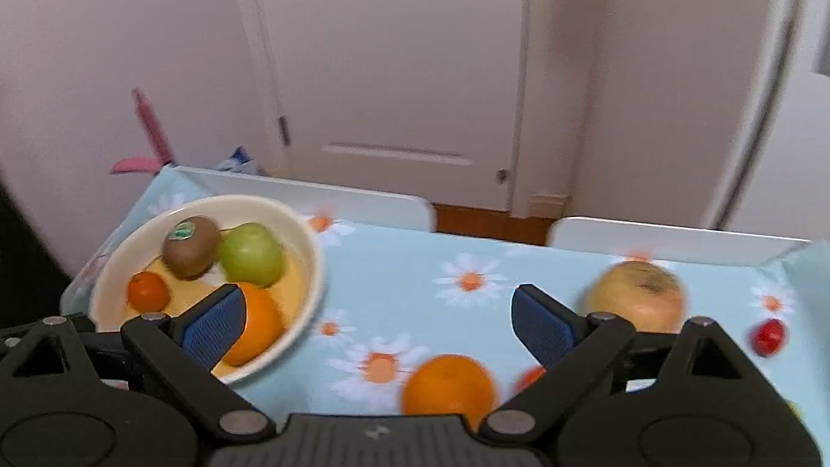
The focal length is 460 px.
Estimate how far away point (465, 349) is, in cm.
30.9
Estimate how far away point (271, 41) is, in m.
1.334
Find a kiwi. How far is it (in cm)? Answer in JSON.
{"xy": [190, 246], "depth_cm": 35.9}
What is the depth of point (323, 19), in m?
1.249
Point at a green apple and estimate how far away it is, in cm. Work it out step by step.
Position in the image: (252, 257)
Edges: (223, 269), (280, 244)
Span in the image = sqrt((280 - 223)^2 + (269 - 244)^2) = 62 px
True span: about 4.9 cm
Distance from the camera = focal length * true span / span in the image = 460 * 4.9 / 62 = 36.4 cm
